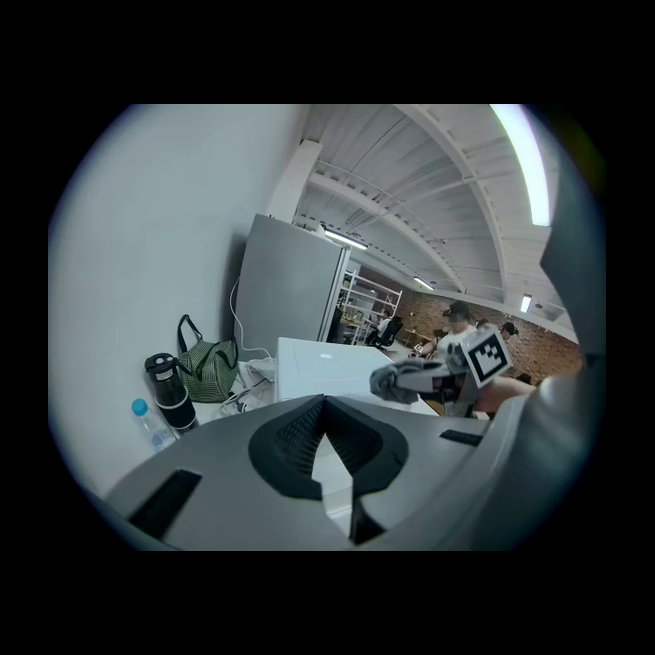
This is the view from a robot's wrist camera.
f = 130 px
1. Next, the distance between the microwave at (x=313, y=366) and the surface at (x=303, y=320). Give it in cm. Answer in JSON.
{"result_cm": 46.8}
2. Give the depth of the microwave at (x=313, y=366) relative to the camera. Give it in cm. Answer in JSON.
{"result_cm": 32.7}
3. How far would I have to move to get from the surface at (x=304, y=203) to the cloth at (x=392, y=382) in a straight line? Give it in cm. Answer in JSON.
{"result_cm": 322.3}
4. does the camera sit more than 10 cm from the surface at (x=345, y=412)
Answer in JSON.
{"result": false}
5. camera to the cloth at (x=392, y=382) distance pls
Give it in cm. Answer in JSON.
{"result_cm": 20.2}
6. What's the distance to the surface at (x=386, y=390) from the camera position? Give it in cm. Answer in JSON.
{"result_cm": 21.0}
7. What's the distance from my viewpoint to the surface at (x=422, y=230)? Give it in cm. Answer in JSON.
{"result_cm": 189.1}
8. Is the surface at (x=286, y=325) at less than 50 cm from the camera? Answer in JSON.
{"result": false}
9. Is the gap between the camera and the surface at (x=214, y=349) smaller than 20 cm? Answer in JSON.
{"result": false}
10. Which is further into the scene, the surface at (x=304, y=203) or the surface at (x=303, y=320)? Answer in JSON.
{"result": "surface at (x=304, y=203)"}
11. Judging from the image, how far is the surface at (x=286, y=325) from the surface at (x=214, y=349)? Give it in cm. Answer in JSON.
{"result_cm": 39.8}
